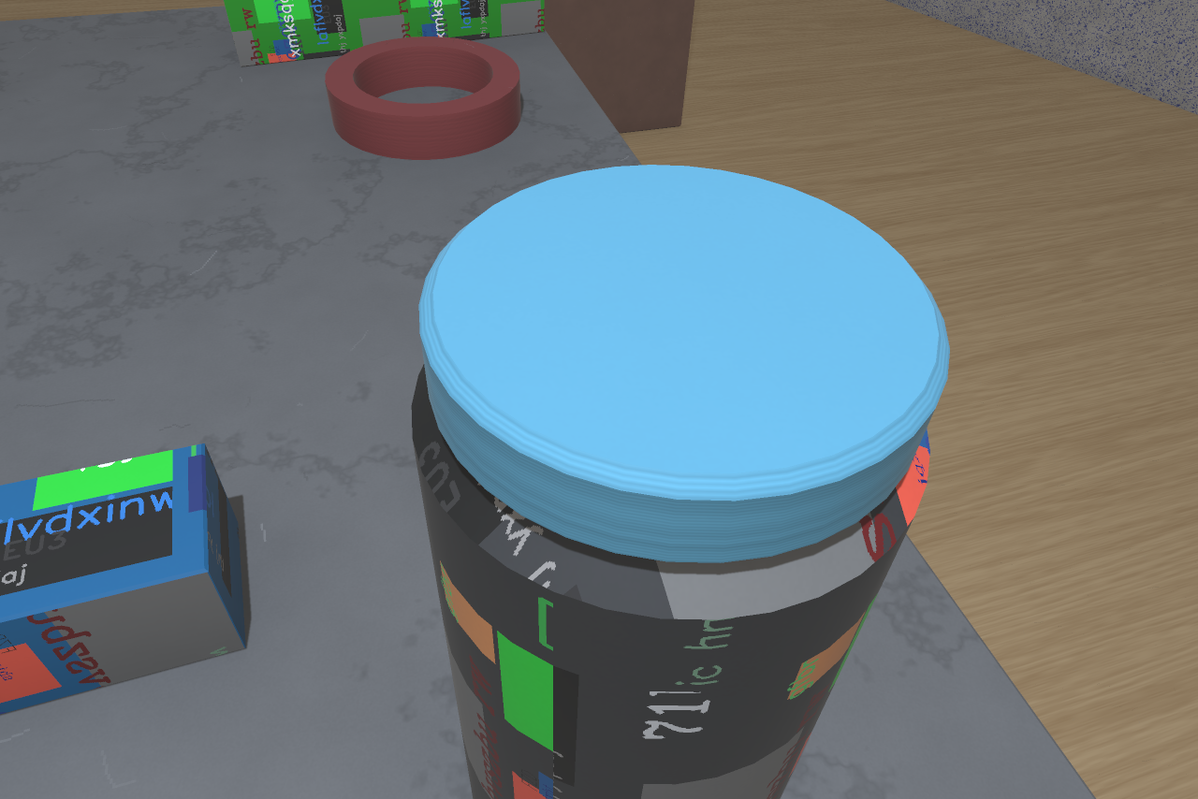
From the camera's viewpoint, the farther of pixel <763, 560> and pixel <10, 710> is pixel <10, 710>.
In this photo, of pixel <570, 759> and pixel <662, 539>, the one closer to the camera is pixel <662, 539>.
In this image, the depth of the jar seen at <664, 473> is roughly 9 centimetres.
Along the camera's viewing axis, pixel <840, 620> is 11 centimetres out.
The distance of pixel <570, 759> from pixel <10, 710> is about 18 centimetres.
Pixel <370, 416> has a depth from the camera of 31 centimetres.
